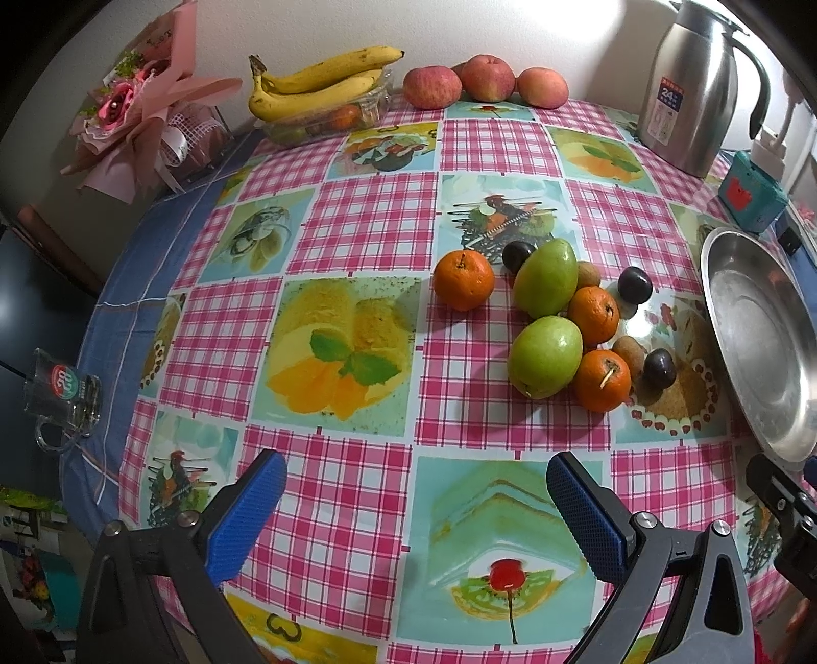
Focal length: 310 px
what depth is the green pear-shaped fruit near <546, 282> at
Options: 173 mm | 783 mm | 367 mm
173 mm
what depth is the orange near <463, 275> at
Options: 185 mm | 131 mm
185 mm
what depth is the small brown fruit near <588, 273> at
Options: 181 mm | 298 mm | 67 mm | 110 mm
181 mm
